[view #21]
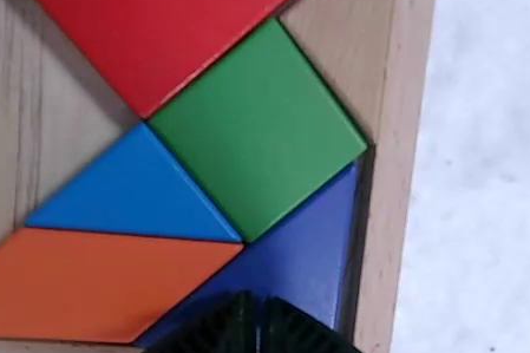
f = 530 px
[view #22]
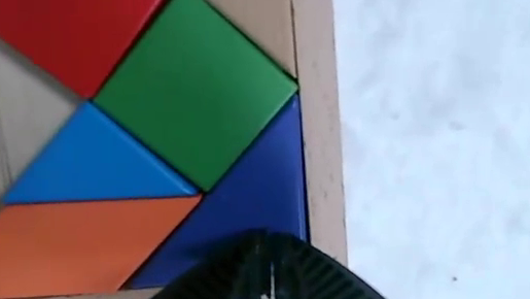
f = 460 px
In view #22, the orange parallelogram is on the left.
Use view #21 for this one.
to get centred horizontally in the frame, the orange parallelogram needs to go right.
